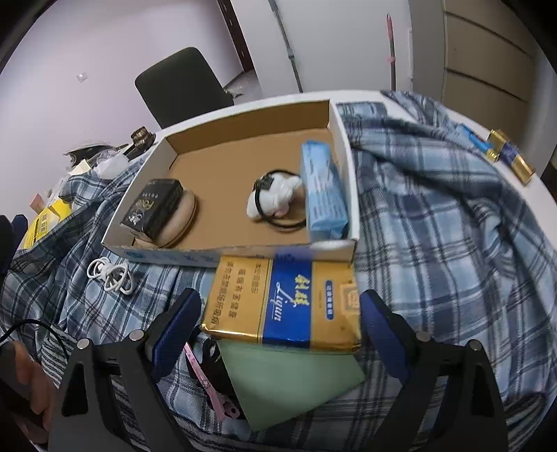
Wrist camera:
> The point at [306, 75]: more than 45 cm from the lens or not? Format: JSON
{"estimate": true}
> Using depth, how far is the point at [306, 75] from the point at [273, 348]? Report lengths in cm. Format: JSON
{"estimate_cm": 135.6}
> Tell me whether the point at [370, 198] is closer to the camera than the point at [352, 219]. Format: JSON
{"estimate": false}
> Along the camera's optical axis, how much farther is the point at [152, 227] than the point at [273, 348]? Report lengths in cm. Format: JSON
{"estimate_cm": 6.6}
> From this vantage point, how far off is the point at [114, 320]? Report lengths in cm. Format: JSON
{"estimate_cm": 16.3}
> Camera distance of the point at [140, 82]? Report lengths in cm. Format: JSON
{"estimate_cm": 64.7}
